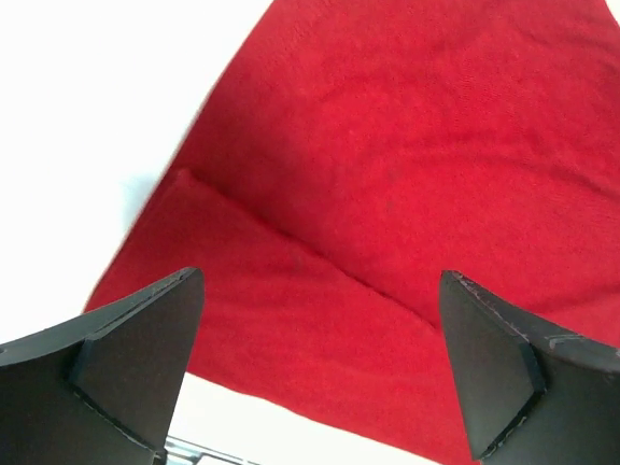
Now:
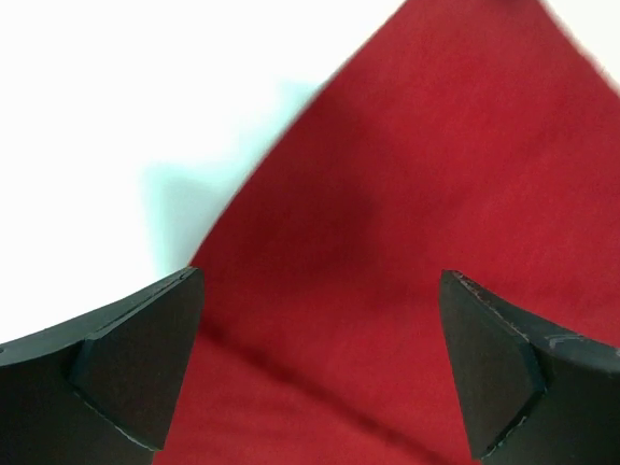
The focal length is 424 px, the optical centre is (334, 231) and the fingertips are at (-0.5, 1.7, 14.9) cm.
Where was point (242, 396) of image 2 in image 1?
[246, 260]
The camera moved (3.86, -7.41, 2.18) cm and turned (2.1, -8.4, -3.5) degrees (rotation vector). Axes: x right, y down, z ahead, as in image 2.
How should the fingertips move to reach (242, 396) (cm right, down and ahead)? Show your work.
In image 1: (246, 260)
Lens distortion: small
Without the rotation = (246, 260) rotated by (-2.1, 8.4, 3.5) degrees = (307, 271)
Shift in y = 271 - 396 = -125 px
Pixels from centre = 271 - 231 = 40 px
Depth = (focal length · move down - pixels from centre · move ahead) / shift = (424 · (-7.41) - 40 · 2.18) / (-125) = (-3141.84 - 87.2) / (-125) = -3229.04 / (-125) = 25.8 cm
Right of the camera = (x - centre x) · depth / focal length = (242 - 334) · 25.8 / 424 = -5.6 cm
Down from the camera = (y - centre y) · depth / focal length = (396 - 231) · 25.8 / 424 = 10.0 cm
From the fingertips = (right, down, depth) - fingertips = (-5.6, 10.0, 25.8) - (-0.5, 1.7, 14.9) = (-5.1, 8.3, 10.9) cm
If I closed now, would that point be between the fingertips? no
